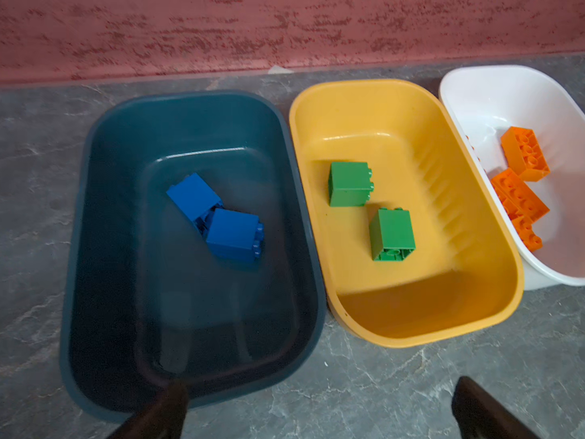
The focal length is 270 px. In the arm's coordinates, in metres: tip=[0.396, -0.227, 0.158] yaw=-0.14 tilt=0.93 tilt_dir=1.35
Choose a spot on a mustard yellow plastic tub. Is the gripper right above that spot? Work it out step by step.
Mustard yellow plastic tub: at (433, 297)
Where the gripper would land: (298, 389)
Offset right in the image ~ 0.130 m
Offset up in the image ~ 0.074 m
Image right, in the arm's axes = (cos(yaw), sin(yaw)) = (cos(-0.14), sin(-0.14)) = (0.990, -0.140)
Image up, in the arm's axes = (-sin(yaw), cos(yaw)) = (0.140, 0.990)
Move = offset right * image right + offset up * image up = 0.130 * (0.990, -0.140) + 0.074 * (0.140, 0.990) = (0.139, 0.055) m
Target = tip + move = (0.396, -0.227) + (0.139, 0.055) = (0.535, -0.172) m
Length of the move = sqrt(0.139**2 + 0.055**2) = 0.149 m
Lined up (within 0.02 m)? 0.149 >= 0.02, so no
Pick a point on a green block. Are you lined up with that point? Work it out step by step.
Green block: at (351, 186)
Where the gripper would land: (298, 389)
Offset right in the image ~ 0.046 m
Offset up in the image ~ 0.167 m
Image right, in the arm's axes = (cos(yaw), sin(yaw)) = (cos(-0.14), sin(-0.14)) = (0.990, -0.140)
Image up, in the arm's axes = (-sin(yaw), cos(yaw)) = (0.140, 0.990)
Move = offset right * image right + offset up * image up = 0.046 * (0.990, -0.140) + 0.167 * (0.140, 0.990) = (0.069, 0.159) m
Target = tip + move = (0.396, -0.227) + (0.069, 0.159) = (0.465, -0.068) m
Length of the move = sqrt(0.069**2 + 0.159**2) = 0.173 m
Lined up (within 0.02 m)? 0.173 >= 0.02, so no
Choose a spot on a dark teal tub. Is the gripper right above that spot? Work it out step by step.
Dark teal tub: at (168, 312)
Where the gripper would land: (298, 389)
Offset right in the image ~ -0.113 m
Offset up in the image ~ 0.056 m
Image right, in the arm's axes = (cos(yaw), sin(yaw)) = (cos(-0.14), sin(-0.14)) = (0.990, -0.140)
Image up, in the arm's axes = (-sin(yaw), cos(yaw)) = (0.140, 0.990)
Move = offset right * image right + offset up * image up = -0.113 * (0.990, -0.140) + 0.056 * (0.140, 0.990) = (-0.104, 0.071) m
Target = tip + move = (0.396, -0.227) + (-0.104, 0.071) = (0.292, -0.156) m
Length of the move = sqrt((-0.104)**2 + 0.071**2) = 0.126 m
Lined up (within 0.02 m)? 0.126 >= 0.02, so no
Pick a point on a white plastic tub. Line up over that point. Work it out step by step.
White plastic tub: at (495, 97)
Where the gripper would land: (298, 389)
Offset right in the image ~ 0.246 m
Offset up in the image ~ 0.312 m
Image right, in the arm's axes = (cos(yaw), sin(yaw)) = (cos(-0.14), sin(-0.14)) = (0.990, -0.140)
Image up, in the arm's axes = (-sin(yaw), cos(yaw)) = (0.140, 0.990)
Move = offset right * image right + offset up * image up = 0.246 * (0.990, -0.140) + 0.312 * (0.140, 0.990) = (0.287, 0.274) m
Target = tip + move = (0.396, -0.227) + (0.287, 0.274) = (0.683, 0.047) m
Length of the move = sqrt(0.287**2 + 0.274**2) = 0.397 m
Lined up to begin with (within 0.02 m)? 0.397 >= 0.02, so no
